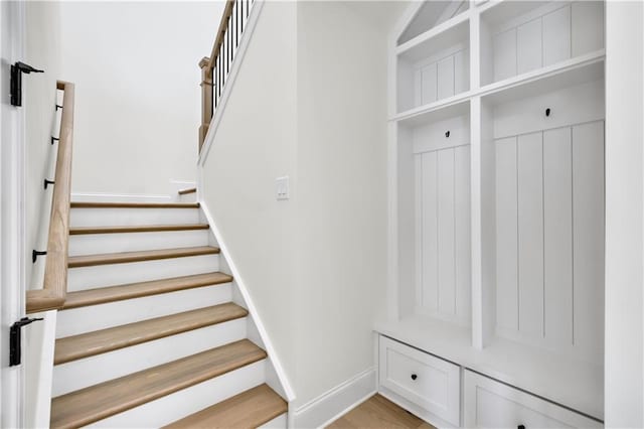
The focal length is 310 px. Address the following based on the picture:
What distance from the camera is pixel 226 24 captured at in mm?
2379

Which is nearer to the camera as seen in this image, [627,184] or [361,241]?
[627,184]

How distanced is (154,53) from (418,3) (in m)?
2.85

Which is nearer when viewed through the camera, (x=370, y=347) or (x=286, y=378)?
(x=286, y=378)

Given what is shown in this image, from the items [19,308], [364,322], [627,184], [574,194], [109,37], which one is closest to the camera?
[19,308]

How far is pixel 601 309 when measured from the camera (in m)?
1.41

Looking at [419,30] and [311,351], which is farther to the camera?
[419,30]

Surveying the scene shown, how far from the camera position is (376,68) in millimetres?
1922

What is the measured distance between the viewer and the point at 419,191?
2082mm

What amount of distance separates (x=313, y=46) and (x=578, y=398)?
6.28 feet

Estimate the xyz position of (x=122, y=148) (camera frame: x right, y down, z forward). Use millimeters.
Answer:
(-2029, -670, 3141)

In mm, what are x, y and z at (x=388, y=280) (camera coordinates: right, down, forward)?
(433, 427, 2002)

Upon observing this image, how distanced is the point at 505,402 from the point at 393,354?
59cm

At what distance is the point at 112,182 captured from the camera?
10.2 feet

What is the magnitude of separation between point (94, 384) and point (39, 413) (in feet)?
0.94

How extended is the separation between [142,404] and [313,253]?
989 mm

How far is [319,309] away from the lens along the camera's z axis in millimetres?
1635

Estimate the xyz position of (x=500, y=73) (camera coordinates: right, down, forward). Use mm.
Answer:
(991, -784, 1715)

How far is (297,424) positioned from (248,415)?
0.25m

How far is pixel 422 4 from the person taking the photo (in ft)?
6.08

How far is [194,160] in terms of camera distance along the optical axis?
3641 millimetres

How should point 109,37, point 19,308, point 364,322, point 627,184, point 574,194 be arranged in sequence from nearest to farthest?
point 19,308
point 627,184
point 574,194
point 364,322
point 109,37

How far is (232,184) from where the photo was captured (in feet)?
6.97
